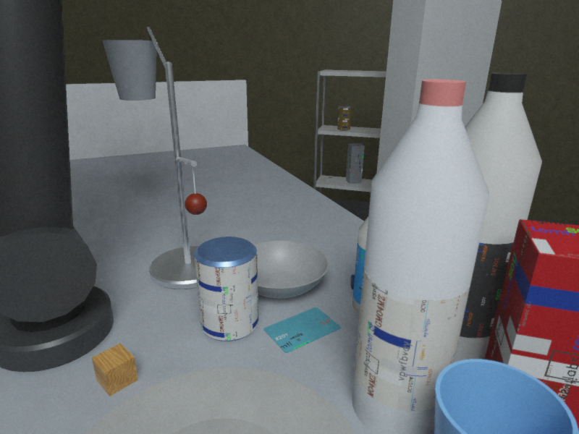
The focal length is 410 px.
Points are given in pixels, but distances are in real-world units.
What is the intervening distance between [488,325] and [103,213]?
29.77 inches

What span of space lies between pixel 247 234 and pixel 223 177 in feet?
1.234

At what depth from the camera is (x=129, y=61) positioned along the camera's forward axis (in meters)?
0.628

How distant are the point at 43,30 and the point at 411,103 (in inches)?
47.17

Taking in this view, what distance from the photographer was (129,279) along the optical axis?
2.051 feet

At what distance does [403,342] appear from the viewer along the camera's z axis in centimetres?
33.0

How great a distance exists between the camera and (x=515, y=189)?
379 mm

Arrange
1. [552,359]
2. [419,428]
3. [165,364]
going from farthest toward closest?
[165,364] > [419,428] > [552,359]

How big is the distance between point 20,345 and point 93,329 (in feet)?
0.233

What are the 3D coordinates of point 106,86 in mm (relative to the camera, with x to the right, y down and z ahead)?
(-555, -397, 1236)

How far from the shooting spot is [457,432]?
0.861ft

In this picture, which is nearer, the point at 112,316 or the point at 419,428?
the point at 419,428

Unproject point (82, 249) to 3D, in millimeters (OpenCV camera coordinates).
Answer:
(-223, 35, 439)

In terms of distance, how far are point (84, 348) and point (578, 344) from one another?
0.486 metres

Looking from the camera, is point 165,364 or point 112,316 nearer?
point 165,364

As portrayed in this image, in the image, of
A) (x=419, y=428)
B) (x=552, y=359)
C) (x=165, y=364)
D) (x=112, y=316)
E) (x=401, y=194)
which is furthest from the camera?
(x=112, y=316)

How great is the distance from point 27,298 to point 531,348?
18.69 inches

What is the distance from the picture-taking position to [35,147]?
39.6 centimetres

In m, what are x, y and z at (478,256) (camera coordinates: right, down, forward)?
(0.190, 0.040, 0.409)

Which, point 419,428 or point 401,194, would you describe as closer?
point 401,194

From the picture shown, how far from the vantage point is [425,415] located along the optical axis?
14.18 inches

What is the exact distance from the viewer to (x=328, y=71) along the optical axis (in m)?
1.972

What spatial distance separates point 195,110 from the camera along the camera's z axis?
1.370 m
